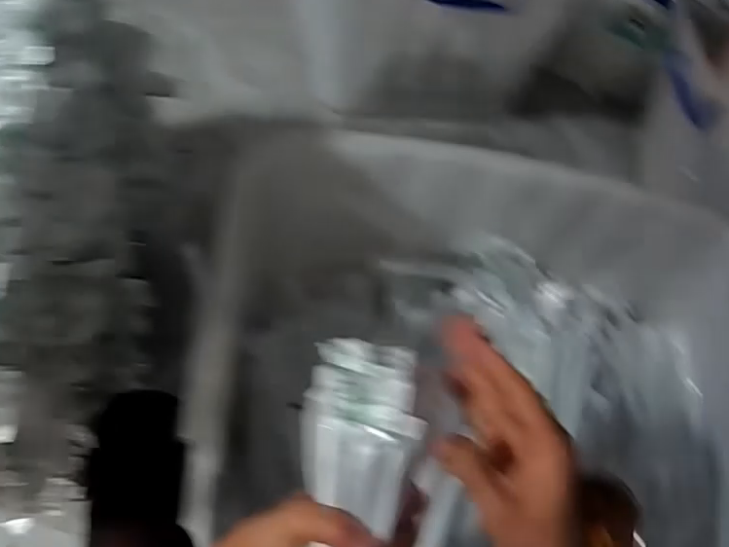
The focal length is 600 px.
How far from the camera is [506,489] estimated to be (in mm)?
290

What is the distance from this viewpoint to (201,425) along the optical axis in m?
0.477

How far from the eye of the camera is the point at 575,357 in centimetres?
68.3

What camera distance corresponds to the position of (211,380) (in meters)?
0.500

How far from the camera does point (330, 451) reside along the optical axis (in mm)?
308
